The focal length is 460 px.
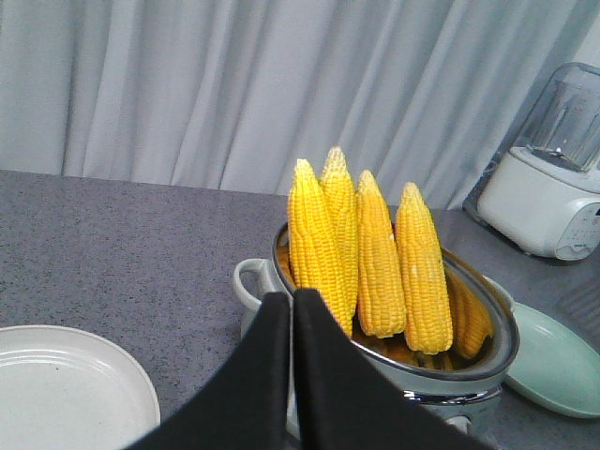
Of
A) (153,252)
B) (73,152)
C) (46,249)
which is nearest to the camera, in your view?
(46,249)

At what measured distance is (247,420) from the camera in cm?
6.4

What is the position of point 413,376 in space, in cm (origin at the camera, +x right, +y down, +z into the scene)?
(9.0, 12.4, 33.9)

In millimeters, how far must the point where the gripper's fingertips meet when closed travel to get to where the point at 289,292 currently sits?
259

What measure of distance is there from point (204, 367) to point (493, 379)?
0.856ft

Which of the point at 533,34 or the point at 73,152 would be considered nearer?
the point at 73,152

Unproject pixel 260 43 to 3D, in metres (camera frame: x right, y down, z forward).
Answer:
(-0.045, -0.246, 0.702)

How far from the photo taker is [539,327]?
2.206 feet

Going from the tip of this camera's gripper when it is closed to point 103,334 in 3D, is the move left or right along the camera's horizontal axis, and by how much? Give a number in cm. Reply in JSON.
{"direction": "left", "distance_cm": 18.3}

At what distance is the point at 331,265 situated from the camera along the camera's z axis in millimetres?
427

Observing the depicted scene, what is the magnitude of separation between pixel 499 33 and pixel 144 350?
0.788 metres

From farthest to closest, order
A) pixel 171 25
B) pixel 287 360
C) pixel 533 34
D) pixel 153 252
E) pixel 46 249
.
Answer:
pixel 533 34
pixel 171 25
pixel 153 252
pixel 46 249
pixel 287 360

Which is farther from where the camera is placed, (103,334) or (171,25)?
(171,25)

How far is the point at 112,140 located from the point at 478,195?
0.753m

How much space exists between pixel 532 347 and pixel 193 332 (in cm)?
46.2

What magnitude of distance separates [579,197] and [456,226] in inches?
8.84

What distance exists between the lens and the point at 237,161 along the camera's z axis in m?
0.785

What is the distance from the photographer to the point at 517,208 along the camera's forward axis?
0.925 metres

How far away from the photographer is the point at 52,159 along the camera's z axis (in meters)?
0.678

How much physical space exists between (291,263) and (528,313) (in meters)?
0.438

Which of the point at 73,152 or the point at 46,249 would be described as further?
the point at 73,152

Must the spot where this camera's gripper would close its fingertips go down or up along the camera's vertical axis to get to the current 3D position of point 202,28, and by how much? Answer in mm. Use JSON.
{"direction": "up", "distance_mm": 281}

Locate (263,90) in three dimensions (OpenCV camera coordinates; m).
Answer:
(-0.041, -0.183, 0.733)

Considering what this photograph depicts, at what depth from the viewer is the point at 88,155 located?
0.691 metres

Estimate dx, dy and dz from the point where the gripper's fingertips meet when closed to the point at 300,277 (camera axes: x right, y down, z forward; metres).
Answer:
(0.010, 0.036, 0.308)

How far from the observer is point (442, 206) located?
1031 mm

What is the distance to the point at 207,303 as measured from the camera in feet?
1.773
